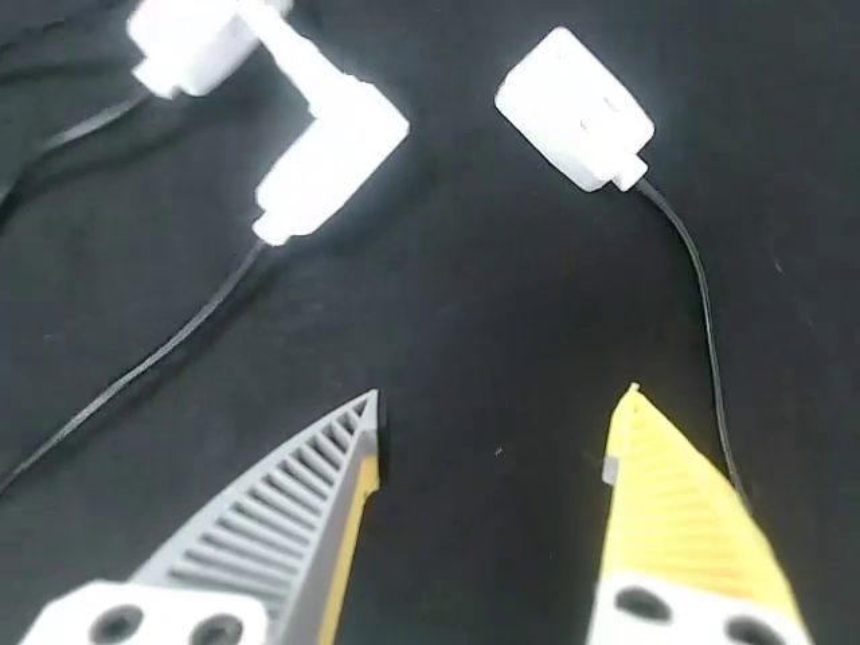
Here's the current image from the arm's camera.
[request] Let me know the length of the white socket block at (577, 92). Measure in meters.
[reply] It measures roughly 0.057 m.
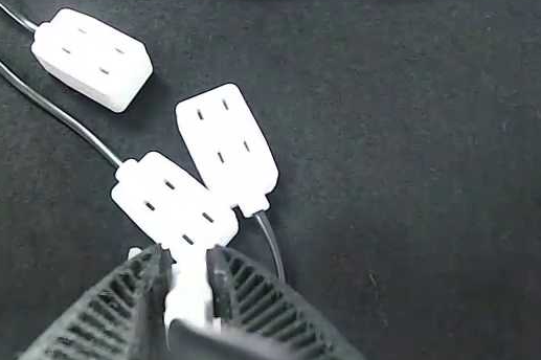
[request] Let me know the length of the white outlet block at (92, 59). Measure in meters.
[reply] It measures roughly 0.055 m.
